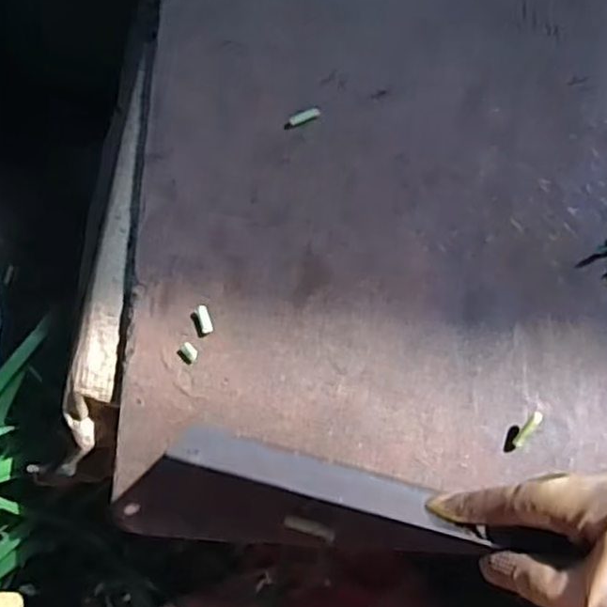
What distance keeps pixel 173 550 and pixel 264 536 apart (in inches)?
11.23

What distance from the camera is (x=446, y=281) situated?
449mm

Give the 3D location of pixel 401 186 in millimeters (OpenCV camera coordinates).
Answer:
(63, -71, 470)

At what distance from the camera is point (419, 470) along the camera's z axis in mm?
413

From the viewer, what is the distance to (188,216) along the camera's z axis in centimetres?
46.5

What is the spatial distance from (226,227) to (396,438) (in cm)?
17.2

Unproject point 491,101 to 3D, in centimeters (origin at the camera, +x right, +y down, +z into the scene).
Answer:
(12.4, -12.8, 49.1)

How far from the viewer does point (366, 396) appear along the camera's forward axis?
1.401ft

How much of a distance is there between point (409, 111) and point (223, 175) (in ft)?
0.423

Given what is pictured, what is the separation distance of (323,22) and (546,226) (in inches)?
8.03

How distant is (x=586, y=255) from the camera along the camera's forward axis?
0.456 metres

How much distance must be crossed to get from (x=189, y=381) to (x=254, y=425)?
1.92 inches

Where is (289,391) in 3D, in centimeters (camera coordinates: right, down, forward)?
(-0.8, 5.6, 42.9)

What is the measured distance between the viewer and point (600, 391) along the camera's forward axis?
427mm

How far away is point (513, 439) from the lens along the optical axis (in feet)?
1.367

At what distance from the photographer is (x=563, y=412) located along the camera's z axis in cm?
42.3

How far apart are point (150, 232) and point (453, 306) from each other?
0.648 ft

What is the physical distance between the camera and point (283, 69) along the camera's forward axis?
0.500 meters
